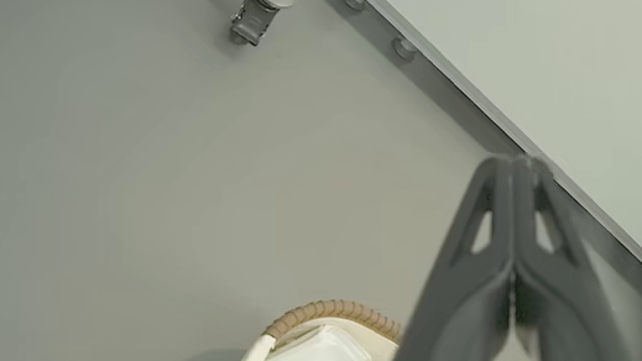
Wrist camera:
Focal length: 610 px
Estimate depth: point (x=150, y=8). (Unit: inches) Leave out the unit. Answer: 26
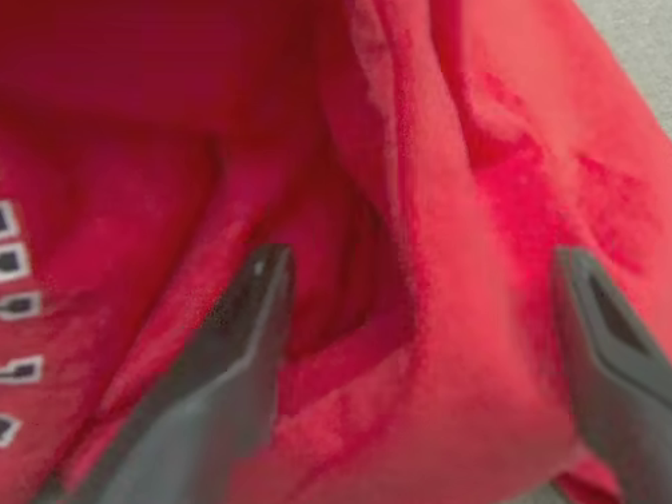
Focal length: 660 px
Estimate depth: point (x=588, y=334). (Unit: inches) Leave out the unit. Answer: 3
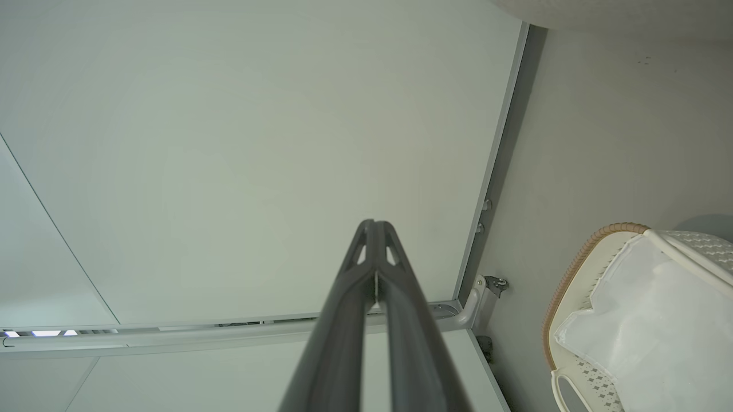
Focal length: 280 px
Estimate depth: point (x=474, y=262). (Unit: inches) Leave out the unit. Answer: 39
